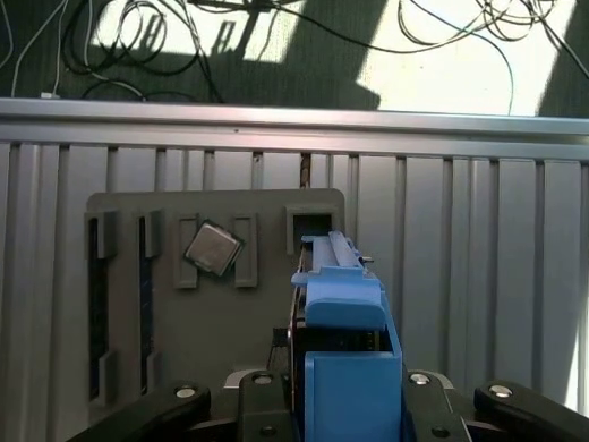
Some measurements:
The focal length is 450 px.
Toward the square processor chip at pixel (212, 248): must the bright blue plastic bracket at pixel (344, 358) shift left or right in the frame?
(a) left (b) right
(a) left
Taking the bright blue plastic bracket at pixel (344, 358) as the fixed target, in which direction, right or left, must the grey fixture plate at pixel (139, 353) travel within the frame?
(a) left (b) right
(b) right
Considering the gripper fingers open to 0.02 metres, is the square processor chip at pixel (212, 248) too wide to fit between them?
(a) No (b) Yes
(b) Yes
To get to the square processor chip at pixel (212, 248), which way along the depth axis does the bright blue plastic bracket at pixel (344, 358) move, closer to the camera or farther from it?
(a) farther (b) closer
(a) farther
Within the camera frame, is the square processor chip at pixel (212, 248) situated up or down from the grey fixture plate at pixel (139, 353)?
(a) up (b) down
(a) up
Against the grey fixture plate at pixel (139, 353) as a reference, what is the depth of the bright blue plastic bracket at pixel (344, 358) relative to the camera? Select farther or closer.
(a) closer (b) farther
(a) closer
